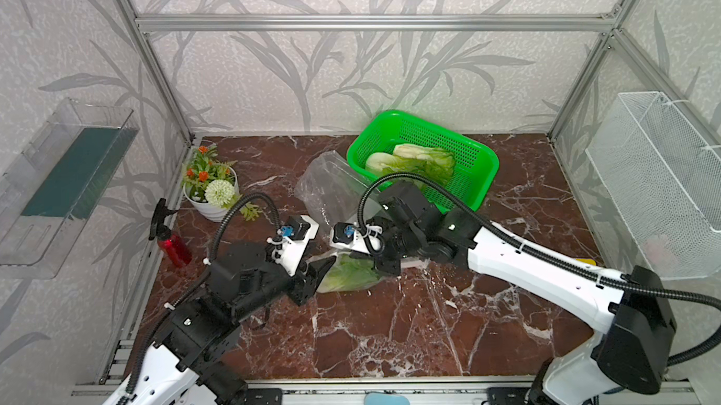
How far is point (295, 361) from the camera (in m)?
0.81
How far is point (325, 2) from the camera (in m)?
0.95
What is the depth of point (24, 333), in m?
0.67
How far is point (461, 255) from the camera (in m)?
0.55
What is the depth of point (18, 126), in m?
0.65
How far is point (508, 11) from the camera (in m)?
0.96
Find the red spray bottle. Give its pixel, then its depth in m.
(179, 254), 0.916 m
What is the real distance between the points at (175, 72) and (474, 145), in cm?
86.4
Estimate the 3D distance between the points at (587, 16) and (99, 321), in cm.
135.6
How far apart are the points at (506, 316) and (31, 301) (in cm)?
93.9
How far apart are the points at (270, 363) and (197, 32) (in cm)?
81.8
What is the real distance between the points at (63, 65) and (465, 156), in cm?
97.6
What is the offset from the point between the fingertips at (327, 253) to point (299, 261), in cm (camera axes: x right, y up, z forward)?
-3.7, 0.8, -9.8
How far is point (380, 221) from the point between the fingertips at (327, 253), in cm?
11.3
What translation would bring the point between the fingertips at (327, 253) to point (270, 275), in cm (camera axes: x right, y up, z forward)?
-8.1, -1.1, -10.6
